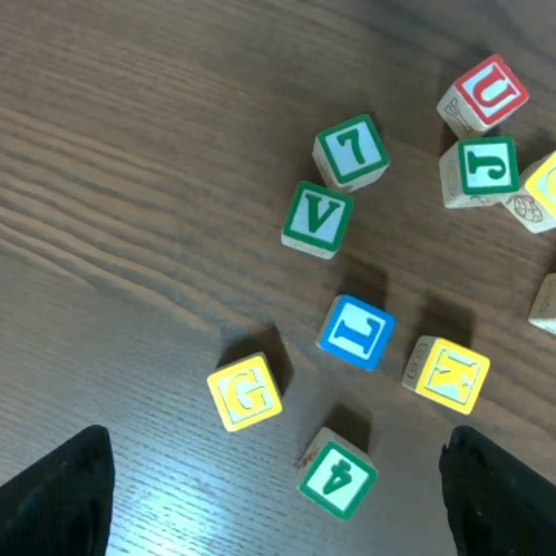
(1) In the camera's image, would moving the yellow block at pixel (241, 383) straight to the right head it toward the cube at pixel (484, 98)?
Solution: yes
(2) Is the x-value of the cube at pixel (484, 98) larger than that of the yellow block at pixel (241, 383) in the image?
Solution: yes
